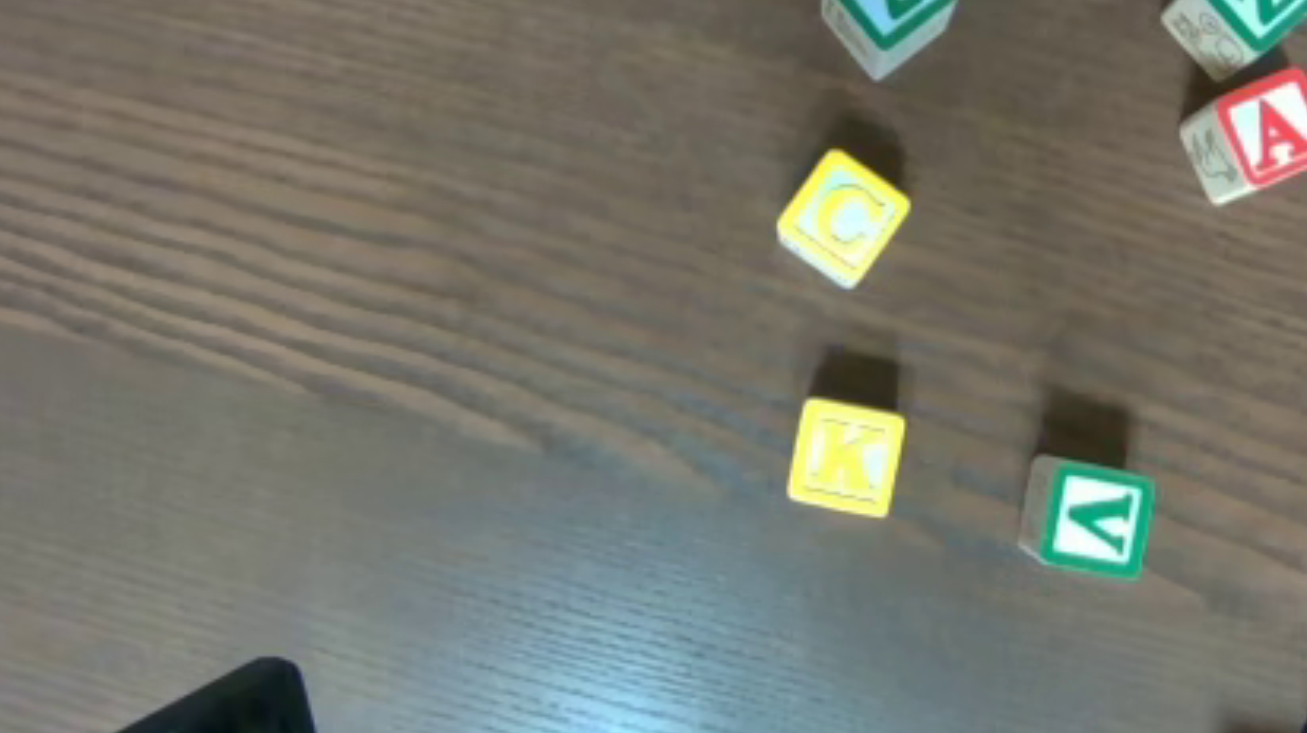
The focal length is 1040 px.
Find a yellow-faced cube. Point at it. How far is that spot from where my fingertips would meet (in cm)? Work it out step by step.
Where the fingertips would meet: at (790, 721), depth ≈ 9.5 cm
Yellow-faced cube: at (845, 214), depth ≈ 30.4 cm
Forward = object depth - fingertip depth = 30.4 - 9.5 = 20.9 cm
Right of the fingertips ≈ 1.4 cm
Down from the fingertips ≈ -7.6 cm
Straight-line distance = √(forward² + right² + down²) = √(20.9² + 1.4² + (-7.6)²) = 22.3 cm
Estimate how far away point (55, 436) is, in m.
0.332
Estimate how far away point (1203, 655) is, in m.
0.332
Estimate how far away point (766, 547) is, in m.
0.332
